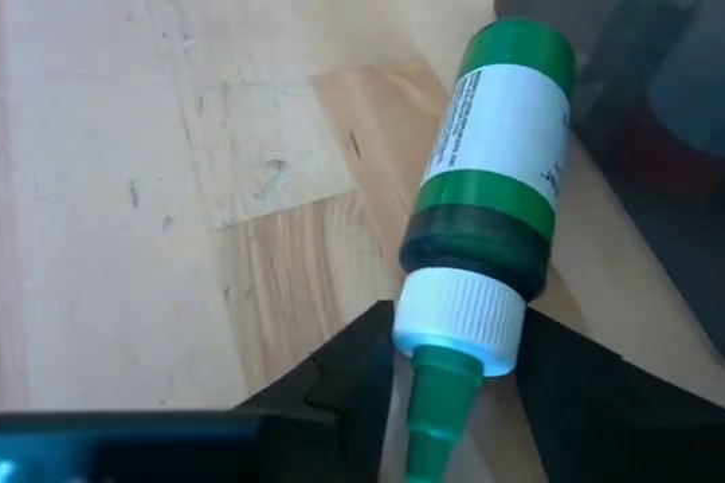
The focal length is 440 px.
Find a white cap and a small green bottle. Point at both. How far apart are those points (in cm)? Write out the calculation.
White cap: pixel (461, 310), depth: about 8.5 cm
Small green bottle: pixel (477, 246), depth: about 8.9 cm
Difference in the image plane: about 1.3 cm
Depth difference = 8.9 - 8.5 = 0.4 cm
Total distance = sqrt(difference in the image plane^2 + depth difference^2) = sqrt(1.3^2 + 0.4^2) = 1.4 cm
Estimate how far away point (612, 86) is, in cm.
12.3
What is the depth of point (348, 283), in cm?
11.5
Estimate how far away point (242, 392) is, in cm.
10.0
